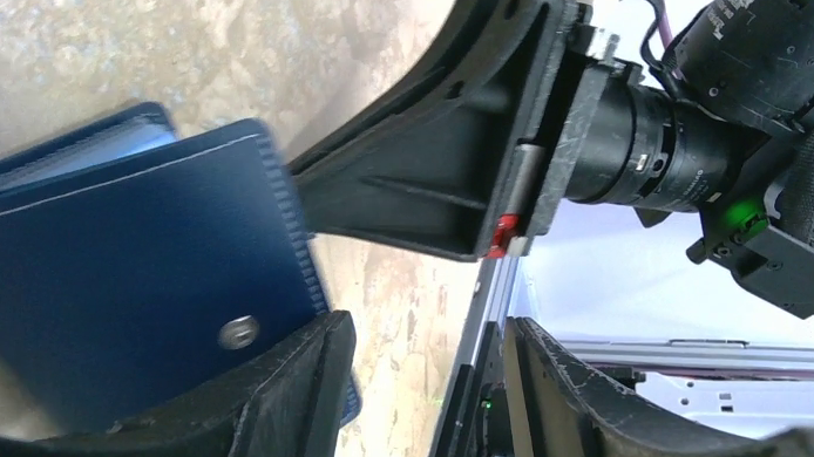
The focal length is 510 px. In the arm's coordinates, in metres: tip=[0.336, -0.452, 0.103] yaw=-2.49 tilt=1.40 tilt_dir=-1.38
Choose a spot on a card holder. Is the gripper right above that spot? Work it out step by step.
Card holder: at (129, 232)
Going straight down, the gripper lands at: (198, 330)
Error right in the image ≈ -0.063 m
Error up in the image ≈ 0.017 m
Image right, in the arm's axes = (cos(yaw), sin(yaw)) = (cos(-2.49), sin(-2.49)) = (-0.795, -0.606)
Image up, in the arm's axes = (-sin(yaw), cos(yaw)) = (0.606, -0.795)
Move = error right · image right + error up · image up = -0.063 · (-0.795, -0.606) + 0.017 · (0.606, -0.795) = (0.060, 0.025) m
Target = tip + move = (0.336, -0.452) + (0.060, 0.025) = (0.396, -0.427) m
Length of the move = √(0.060² + 0.025²) = 0.065 m
Lined up (within 0.02 m)? 0.065 ≥ 0.02, so no
